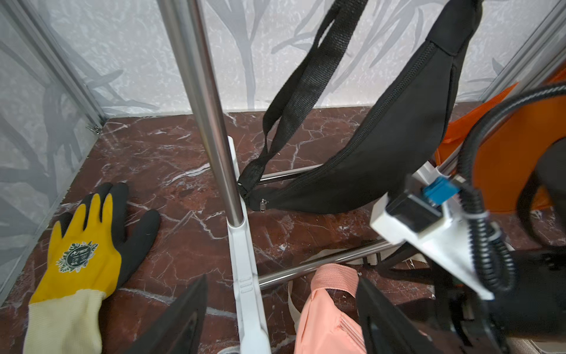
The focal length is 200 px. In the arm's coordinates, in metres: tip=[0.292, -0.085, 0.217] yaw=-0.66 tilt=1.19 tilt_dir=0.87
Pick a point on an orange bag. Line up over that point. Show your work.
Orange bag: pixel (510, 152)
Where the gripper would land: (269, 331)
Offset right in the picture ~ 0.326 m
Offset up in the picture ~ 0.178 m
Picture right, in the arm's axes = (cos(yaw), sin(yaw)) = (cos(-0.66), sin(-0.66)) = (0.790, -0.613)
Picture up, in the arm's axes = (-sin(yaw), cos(yaw)) = (0.613, 0.790)
Move = offset right * picture right + offset up * picture up = 0.326 * (0.790, -0.613) + 0.178 * (0.613, 0.790) = (0.367, -0.059) m
Target = tip + move = (0.292, -0.085) + (0.367, -0.059) = (0.659, -0.144) m
Length of the move = sqrt(0.367**2 + (-0.059)**2) = 0.372 m
Lined up to begin with (within 0.02 m)? 0.372 >= 0.02, so no
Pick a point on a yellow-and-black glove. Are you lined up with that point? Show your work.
Yellow-and-black glove: pixel (93, 260)
Where the gripper would land: (269, 331)
Offset right in the picture ~ -0.235 m
Offset up in the picture ~ 0.072 m
Picture right, in the arm's axes = (cos(yaw), sin(yaw)) = (cos(-0.66), sin(-0.66)) = (0.790, -0.613)
Picture up, in the arm's axes = (-sin(yaw), cos(yaw)) = (0.613, 0.790)
Move = offset right * picture right + offset up * picture up = -0.235 * (0.790, -0.613) + 0.072 * (0.613, 0.790) = (-0.142, 0.201) m
Target = tip + move = (0.292, -0.085) + (-0.142, 0.201) = (0.150, 0.116) m
Length of the move = sqrt((-0.142)**2 + 0.201**2) = 0.246 m
Lined up (within 0.02 m)? 0.246 >= 0.02, so no
